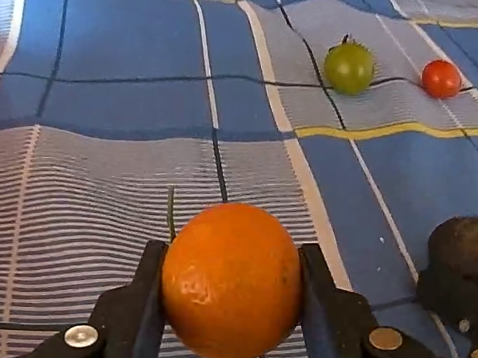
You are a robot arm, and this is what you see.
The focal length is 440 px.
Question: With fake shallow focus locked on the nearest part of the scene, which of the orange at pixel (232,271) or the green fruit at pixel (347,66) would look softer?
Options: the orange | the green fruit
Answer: the green fruit

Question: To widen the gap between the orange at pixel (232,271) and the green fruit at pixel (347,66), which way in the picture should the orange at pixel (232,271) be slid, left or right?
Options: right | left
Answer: left

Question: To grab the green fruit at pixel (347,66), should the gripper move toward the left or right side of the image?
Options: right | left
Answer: right

